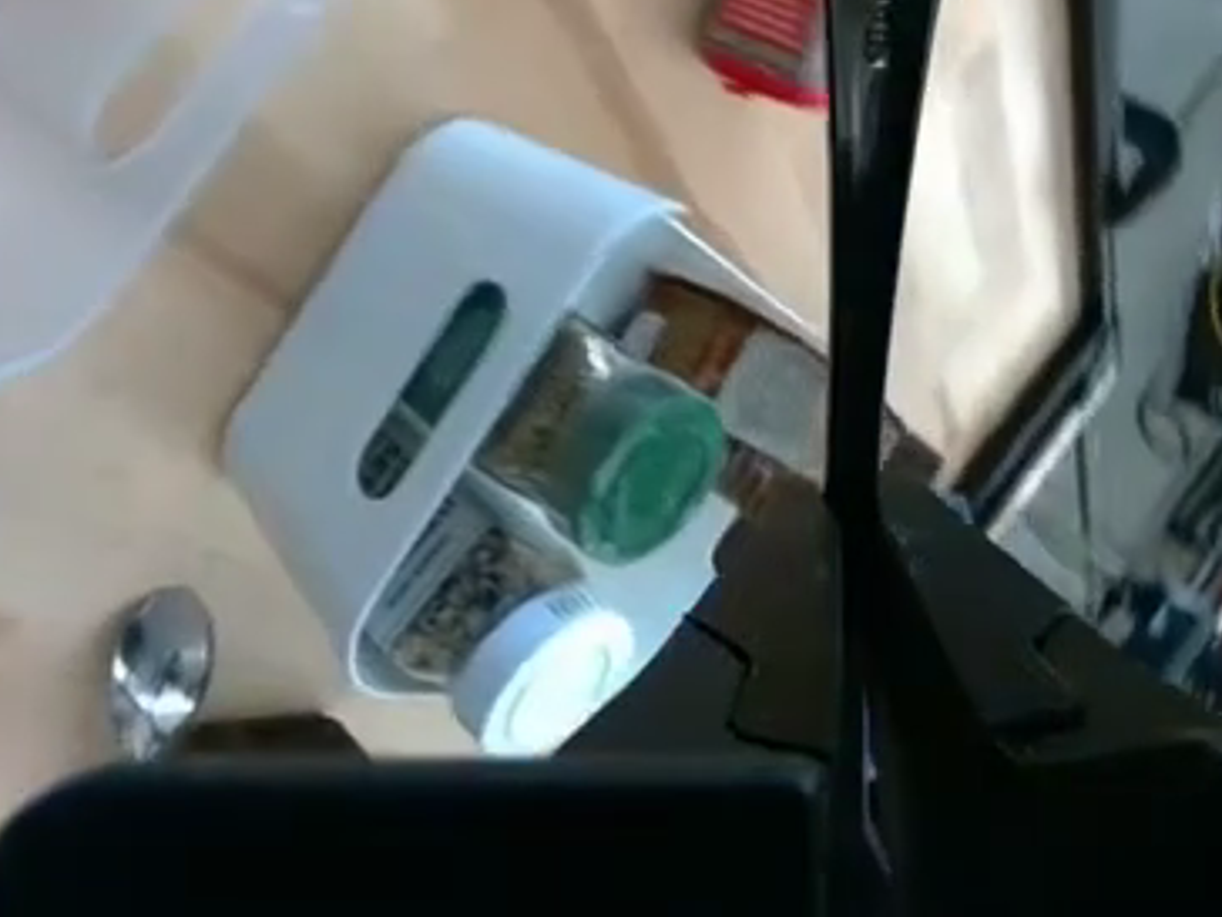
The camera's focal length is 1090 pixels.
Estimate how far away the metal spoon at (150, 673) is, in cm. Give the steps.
Actual size ≈ 2.7 cm
Endpoints: (109, 673), (209, 673)
Size in the image = 209 - 109 = 100 px
Depth = focal length * actual size / size in the image = 1090 * 2.7 / 100 = 29.4 cm
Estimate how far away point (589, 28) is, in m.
0.32
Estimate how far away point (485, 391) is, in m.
0.24
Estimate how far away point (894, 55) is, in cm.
8.7
